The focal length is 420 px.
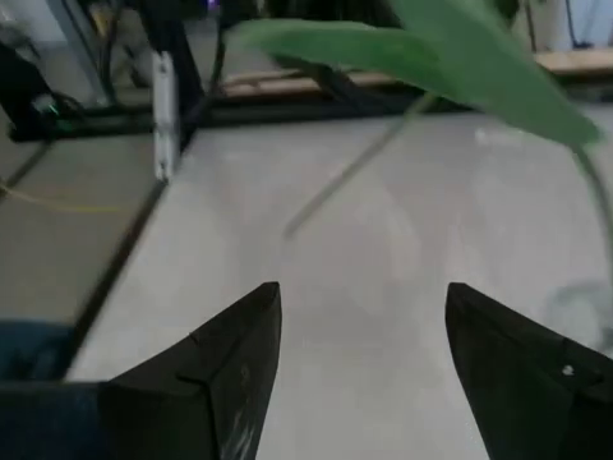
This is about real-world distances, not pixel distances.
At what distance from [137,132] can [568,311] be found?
0.56 meters

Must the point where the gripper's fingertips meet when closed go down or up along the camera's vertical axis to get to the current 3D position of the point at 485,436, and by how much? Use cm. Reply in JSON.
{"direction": "down", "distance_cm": 2.4}

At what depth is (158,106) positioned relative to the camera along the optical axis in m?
0.50

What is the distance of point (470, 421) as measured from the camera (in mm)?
256

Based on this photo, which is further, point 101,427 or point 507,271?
point 507,271

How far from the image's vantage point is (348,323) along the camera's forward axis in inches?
12.71

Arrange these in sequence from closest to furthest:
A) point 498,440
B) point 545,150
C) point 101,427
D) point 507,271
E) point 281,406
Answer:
point 101,427 → point 498,440 → point 281,406 → point 507,271 → point 545,150

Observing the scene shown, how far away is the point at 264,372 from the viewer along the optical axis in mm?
86

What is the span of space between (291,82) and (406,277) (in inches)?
15.02

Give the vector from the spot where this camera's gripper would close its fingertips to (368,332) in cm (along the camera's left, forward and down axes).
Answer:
(-3.2, 20.6, 6.0)

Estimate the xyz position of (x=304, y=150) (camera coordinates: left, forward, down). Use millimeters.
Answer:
(2, 508, -98)

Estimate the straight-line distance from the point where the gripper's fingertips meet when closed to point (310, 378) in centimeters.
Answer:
20.5

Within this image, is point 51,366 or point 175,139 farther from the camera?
point 175,139

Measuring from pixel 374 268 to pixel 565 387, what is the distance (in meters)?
0.30

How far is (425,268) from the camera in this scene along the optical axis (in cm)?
35.1

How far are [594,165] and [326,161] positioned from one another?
289mm

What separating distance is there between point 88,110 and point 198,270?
38.7 cm

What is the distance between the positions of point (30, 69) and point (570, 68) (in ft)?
2.43

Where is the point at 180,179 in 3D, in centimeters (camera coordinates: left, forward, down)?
(14.9, 49.8, -6.0)

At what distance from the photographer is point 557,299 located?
0.31 m

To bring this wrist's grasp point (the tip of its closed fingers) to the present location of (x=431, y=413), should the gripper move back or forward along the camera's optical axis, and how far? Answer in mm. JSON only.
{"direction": "forward", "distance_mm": 155}

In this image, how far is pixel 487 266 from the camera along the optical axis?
0.34 metres

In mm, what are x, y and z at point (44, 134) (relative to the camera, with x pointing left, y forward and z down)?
(377, 608, -137)

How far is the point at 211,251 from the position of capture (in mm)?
404

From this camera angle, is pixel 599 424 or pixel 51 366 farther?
pixel 51 366

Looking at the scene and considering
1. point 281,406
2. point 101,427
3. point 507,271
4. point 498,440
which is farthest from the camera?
point 507,271

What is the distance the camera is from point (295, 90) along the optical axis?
1.899 ft
